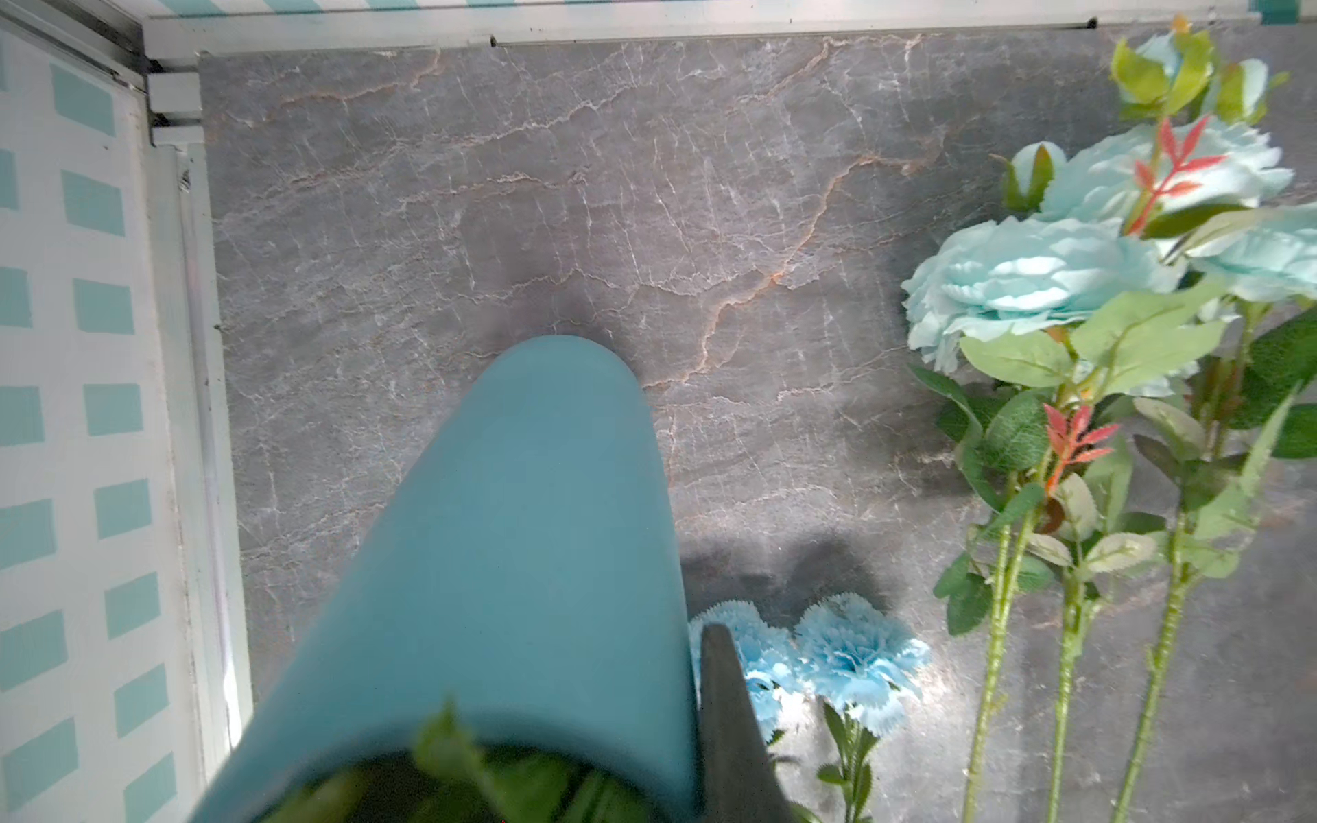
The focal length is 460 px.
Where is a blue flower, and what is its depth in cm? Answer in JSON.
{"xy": [861, 655], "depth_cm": 24.0}
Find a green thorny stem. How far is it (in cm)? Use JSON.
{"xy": [1008, 550], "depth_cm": 22.8}
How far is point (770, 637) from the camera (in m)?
0.258
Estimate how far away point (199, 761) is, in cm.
32.0
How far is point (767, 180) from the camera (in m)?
0.271
